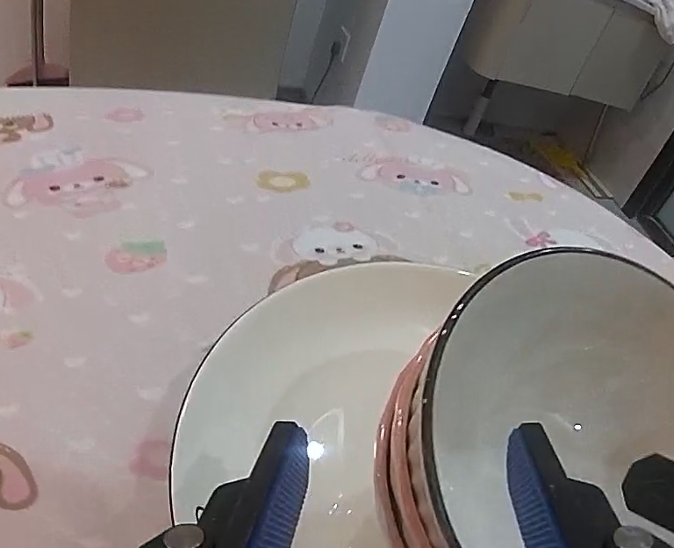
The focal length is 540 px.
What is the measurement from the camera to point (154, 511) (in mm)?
187

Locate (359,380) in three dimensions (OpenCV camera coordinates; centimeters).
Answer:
(0.9, 4.6, 22.9)

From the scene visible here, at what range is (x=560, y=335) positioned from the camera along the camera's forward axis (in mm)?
136

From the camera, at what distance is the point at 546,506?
0.274ft

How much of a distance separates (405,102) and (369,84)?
132mm

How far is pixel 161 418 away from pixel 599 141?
2.30m

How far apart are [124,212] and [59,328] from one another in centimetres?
8.9

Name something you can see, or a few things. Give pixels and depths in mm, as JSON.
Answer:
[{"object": "bowls", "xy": [598, 413], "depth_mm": 144}, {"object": "plate", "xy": [282, 386], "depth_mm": 208}]

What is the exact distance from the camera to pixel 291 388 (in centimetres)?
21.0

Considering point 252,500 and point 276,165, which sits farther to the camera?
point 276,165

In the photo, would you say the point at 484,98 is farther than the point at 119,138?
Yes

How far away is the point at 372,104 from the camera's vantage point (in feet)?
4.88

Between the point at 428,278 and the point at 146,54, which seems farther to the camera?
the point at 146,54

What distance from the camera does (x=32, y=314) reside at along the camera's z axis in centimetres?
23.4

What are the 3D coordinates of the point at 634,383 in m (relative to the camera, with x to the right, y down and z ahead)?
(0.089, 0.033, 0.143)

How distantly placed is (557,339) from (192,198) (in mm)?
245

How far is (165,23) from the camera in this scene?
106.7 cm

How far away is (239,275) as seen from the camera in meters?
0.28
